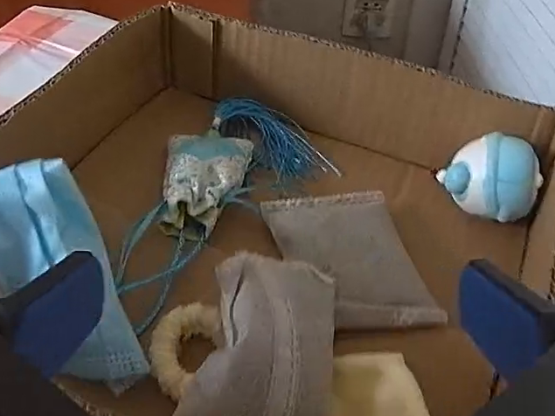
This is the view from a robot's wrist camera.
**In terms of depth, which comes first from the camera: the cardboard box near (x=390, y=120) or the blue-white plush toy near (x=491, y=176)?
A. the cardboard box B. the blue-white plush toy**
B.

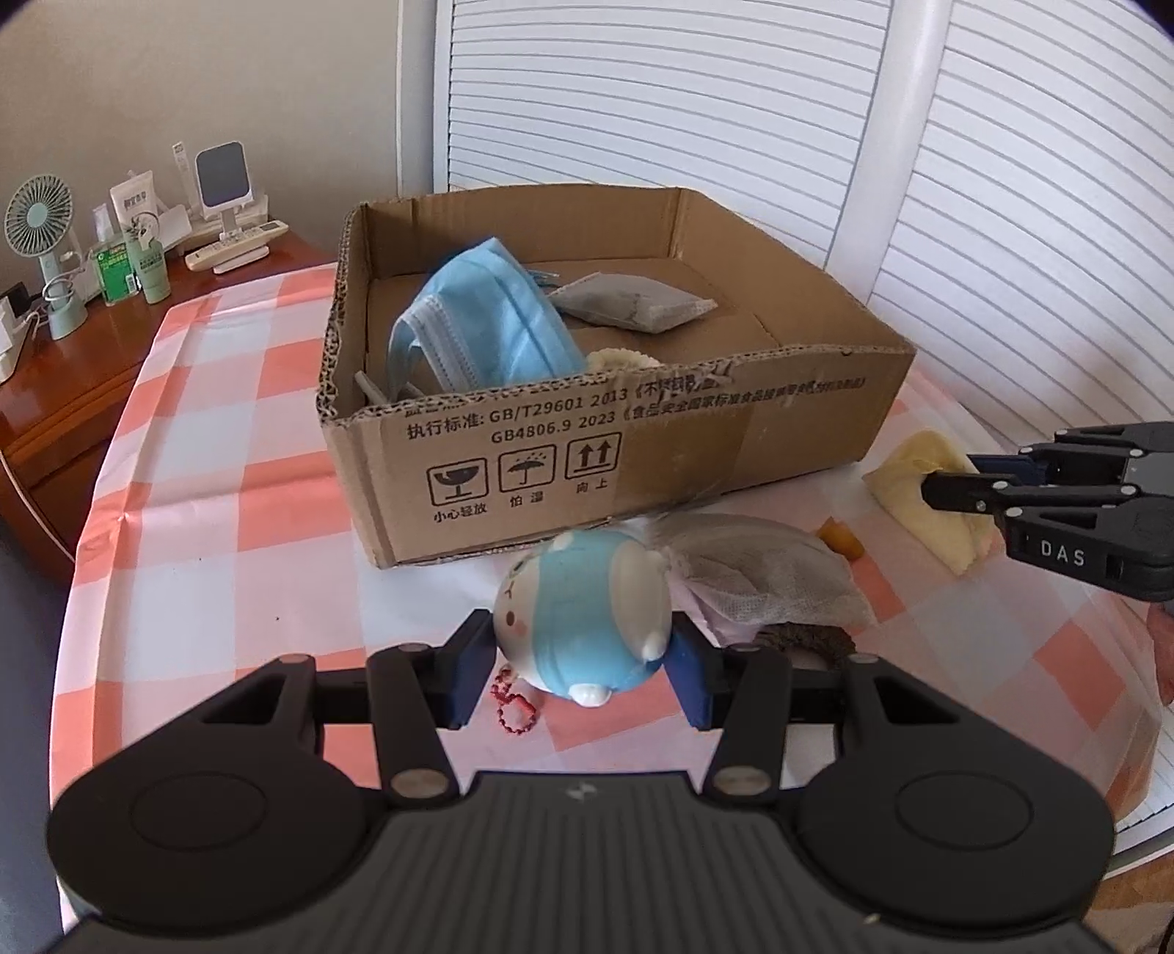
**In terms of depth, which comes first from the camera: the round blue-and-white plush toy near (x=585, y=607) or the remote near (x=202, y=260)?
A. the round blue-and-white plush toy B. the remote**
A.

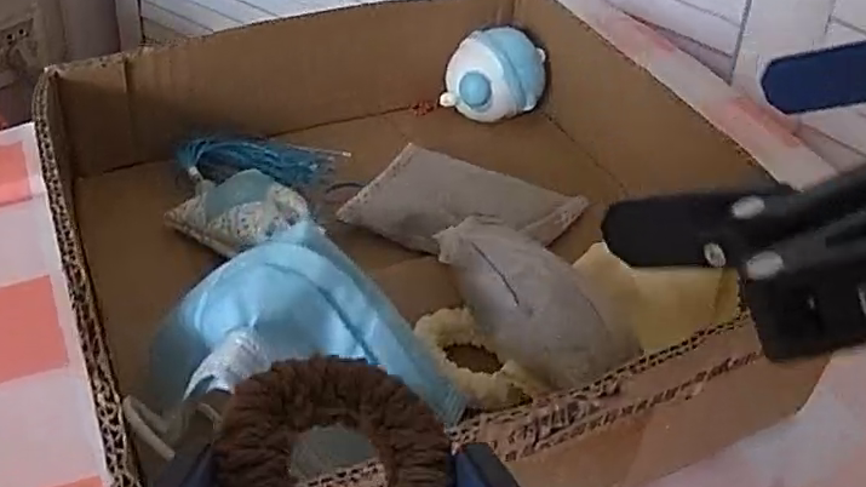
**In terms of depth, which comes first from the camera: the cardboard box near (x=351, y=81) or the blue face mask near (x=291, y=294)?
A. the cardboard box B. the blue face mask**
B.

